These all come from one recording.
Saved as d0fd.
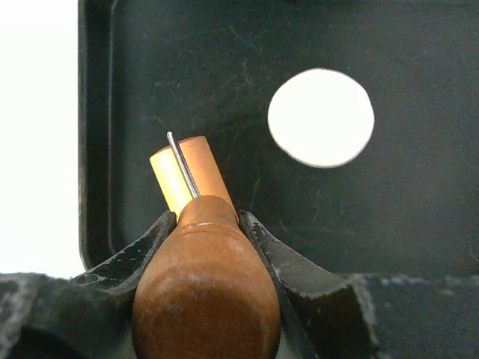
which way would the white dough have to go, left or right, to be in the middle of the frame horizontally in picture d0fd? Left
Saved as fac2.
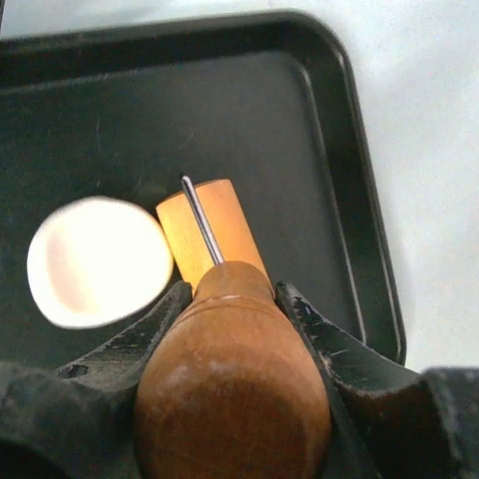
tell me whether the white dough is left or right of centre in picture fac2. Left
